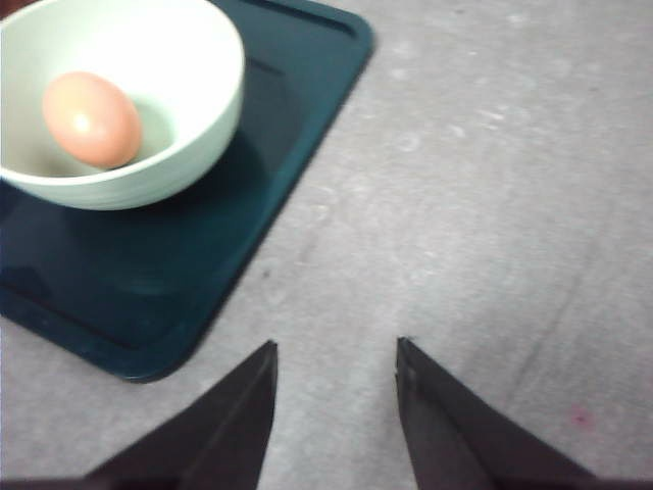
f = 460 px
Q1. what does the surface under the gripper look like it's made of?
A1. it looks like concrete or a similar stony material.

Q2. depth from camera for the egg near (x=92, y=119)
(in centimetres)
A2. around 22.2 centimeters

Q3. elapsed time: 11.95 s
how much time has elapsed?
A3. 11.95 s

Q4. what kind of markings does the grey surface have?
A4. it's mottled with pale specks and darker blotches.

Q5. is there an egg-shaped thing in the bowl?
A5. yes, there is

